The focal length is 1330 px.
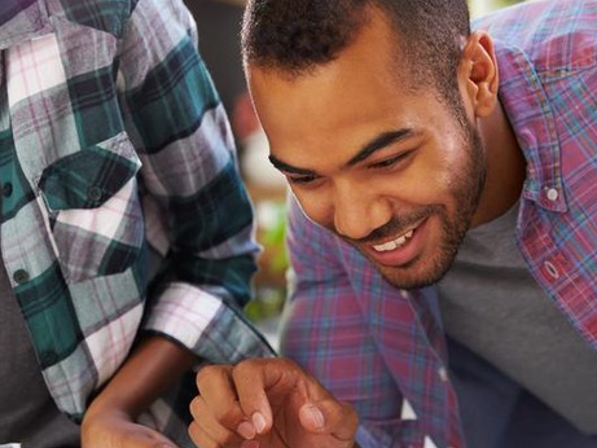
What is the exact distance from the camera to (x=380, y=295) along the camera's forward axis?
164 centimetres

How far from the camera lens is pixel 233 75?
3.76 meters

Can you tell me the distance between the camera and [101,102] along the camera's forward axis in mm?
1469

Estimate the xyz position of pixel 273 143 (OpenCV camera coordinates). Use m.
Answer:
(-0.02, -0.08, 1.32)

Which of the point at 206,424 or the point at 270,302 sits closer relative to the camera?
the point at 206,424

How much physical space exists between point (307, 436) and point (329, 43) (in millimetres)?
385

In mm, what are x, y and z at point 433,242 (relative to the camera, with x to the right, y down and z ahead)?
(141, 20, 1397)

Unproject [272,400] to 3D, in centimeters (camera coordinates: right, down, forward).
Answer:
(-3, 17, 131)

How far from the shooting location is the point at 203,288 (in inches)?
61.1

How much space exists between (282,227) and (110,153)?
6.28 feet

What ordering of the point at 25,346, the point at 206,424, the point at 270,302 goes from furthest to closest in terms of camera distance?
1. the point at 270,302
2. the point at 25,346
3. the point at 206,424

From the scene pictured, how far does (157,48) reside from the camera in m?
1.49

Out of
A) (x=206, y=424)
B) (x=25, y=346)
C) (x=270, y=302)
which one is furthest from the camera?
(x=270, y=302)

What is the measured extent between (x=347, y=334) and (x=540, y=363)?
0.79 ft

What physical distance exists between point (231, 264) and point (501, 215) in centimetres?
32

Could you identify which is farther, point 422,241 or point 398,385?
point 398,385

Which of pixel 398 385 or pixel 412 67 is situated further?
pixel 398 385

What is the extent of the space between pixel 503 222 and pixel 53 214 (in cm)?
52

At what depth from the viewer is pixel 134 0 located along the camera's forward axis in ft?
4.88

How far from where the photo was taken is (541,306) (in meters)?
1.61

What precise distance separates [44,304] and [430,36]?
509mm

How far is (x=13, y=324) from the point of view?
4.91 feet

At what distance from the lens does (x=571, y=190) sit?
4.95ft
